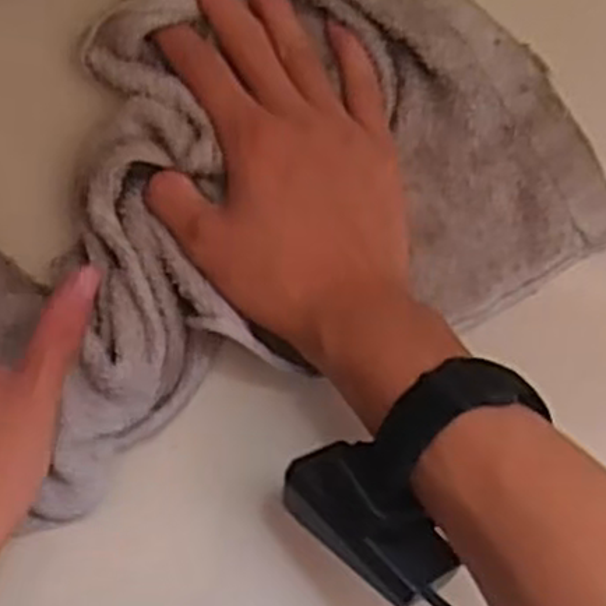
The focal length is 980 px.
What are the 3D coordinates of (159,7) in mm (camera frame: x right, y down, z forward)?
(-59, -119, 408)

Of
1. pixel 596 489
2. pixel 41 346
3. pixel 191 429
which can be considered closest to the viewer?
pixel 596 489

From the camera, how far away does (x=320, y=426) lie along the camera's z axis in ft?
1.396

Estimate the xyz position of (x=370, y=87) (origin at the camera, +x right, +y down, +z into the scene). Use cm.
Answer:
(2.7, -9.0, 43.3)

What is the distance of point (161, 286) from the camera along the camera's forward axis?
402mm

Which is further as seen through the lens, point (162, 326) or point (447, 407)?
point (162, 326)

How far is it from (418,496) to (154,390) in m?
0.121

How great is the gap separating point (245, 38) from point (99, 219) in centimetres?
9.7

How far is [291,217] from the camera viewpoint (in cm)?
39.1

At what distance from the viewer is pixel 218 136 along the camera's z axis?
1.316 feet

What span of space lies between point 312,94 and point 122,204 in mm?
91

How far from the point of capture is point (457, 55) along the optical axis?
1.411 ft

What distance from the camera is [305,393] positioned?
424 mm

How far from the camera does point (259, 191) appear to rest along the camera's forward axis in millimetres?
393

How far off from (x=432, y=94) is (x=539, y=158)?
0.054 m

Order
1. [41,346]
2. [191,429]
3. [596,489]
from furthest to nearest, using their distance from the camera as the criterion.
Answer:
1. [191,429]
2. [41,346]
3. [596,489]

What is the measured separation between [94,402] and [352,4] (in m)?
0.199

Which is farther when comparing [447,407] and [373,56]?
[373,56]

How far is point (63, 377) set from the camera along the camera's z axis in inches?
15.20

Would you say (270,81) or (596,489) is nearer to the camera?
(596,489)

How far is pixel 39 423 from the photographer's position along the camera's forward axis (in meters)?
0.381

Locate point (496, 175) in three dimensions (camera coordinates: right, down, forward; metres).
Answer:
(0.082, -0.054, 0.441)

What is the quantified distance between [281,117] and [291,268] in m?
0.061
